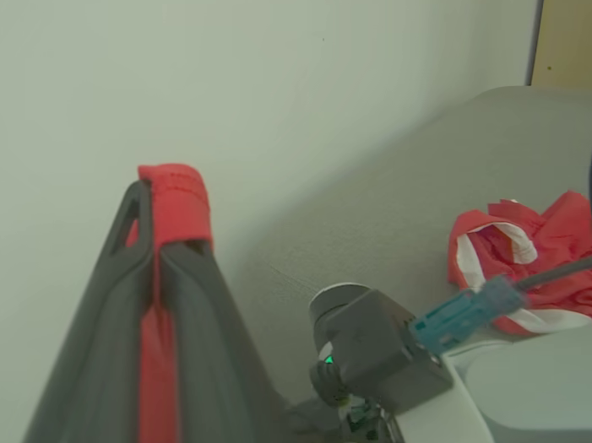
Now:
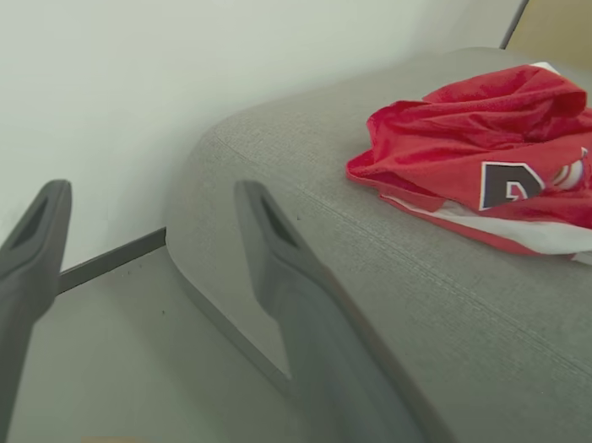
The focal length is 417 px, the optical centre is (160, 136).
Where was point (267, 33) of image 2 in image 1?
[283, 150]
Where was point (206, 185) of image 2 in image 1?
[260, 305]
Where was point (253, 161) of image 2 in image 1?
[293, 281]
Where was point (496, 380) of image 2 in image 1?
out of view
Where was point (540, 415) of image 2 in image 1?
out of view
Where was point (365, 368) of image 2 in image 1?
on the gripper
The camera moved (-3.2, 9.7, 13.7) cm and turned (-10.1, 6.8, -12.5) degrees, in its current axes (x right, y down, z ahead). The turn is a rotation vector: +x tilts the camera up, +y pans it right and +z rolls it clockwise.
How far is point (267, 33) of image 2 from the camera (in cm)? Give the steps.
Match in image 1: (283, 150)
Lens distortion: small
Corrected for the turn = (283, 150) rotated by (10.1, -6.8, 12.5) degrees = (234, 98)
Shift in y = 98 - 33 = 65 px
Pixels from centre = 98 - 136 = -38 px
Depth = (focal length * move down - pixels from centre * move ahead) / shift = (417 * 9.7 - (-38) * 13.7) / 65 = (4044.9 - (-520.6)) / 65 = 4565.5 / 65 = 70.2 cm
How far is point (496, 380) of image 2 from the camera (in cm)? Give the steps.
Match in image 1: out of view, so can't triangulate
Depth: about 30.8 cm
